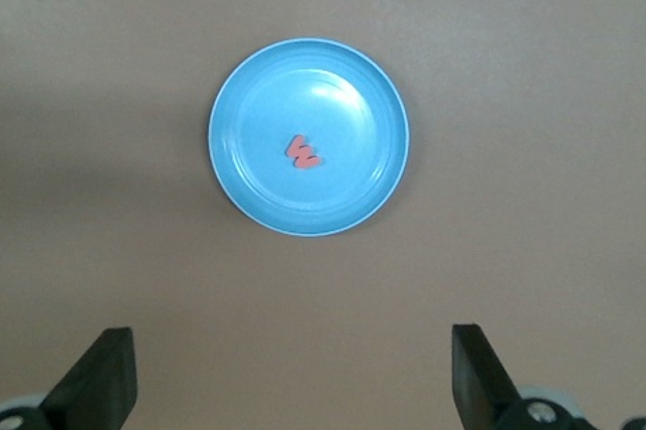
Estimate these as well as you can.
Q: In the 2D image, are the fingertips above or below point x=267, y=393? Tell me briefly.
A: In the 2D image, the fingertips are above point x=267, y=393.
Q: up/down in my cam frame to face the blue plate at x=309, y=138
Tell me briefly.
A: Up, in its own frame.
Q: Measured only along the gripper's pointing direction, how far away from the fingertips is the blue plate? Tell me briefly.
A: 38.9 centimetres from the fingertips.
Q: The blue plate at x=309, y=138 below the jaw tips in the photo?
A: No.
